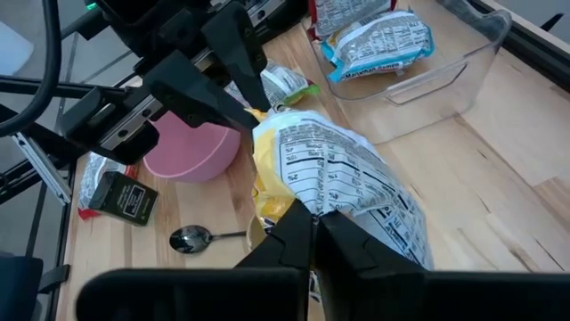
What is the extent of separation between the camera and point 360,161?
113 millimetres

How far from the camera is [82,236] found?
1.605 ft

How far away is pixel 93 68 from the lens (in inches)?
105.16

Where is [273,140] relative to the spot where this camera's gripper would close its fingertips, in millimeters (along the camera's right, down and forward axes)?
(-15, -27, 7)

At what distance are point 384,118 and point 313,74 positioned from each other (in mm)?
189

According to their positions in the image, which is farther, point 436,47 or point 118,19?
point 436,47

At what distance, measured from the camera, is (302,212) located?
0.090 meters

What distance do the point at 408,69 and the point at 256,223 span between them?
299 millimetres

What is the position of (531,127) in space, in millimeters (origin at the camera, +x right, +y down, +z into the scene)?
(259, -36, 302)

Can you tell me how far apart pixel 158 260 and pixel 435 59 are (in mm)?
471

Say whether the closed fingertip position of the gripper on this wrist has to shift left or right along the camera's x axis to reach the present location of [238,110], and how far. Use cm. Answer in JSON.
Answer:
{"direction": "left", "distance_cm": 3.7}

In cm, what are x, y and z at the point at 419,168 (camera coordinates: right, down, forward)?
(15.3, 0.7, 32.8)

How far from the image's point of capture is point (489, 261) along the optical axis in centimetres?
26.3

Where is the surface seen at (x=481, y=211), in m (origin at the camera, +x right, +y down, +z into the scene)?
(0.194, 0.049, 0.284)

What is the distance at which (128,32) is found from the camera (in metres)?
0.175

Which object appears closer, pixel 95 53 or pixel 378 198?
pixel 378 198

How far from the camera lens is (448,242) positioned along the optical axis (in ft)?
0.928

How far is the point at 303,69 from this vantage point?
1.566 feet

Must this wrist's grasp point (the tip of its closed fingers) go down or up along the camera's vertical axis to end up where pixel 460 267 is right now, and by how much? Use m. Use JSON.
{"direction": "down", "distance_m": 0.080}

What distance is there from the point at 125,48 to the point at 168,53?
116.48 inches

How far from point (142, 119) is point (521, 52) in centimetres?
41.7

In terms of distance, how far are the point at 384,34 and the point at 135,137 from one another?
1.051ft

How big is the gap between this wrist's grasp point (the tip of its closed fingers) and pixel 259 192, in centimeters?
2.2

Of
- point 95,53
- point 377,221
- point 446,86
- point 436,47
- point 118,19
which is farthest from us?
point 95,53

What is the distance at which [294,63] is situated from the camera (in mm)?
492

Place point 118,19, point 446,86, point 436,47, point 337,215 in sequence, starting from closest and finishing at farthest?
point 337,215, point 118,19, point 446,86, point 436,47

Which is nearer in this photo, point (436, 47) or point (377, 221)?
point (377, 221)
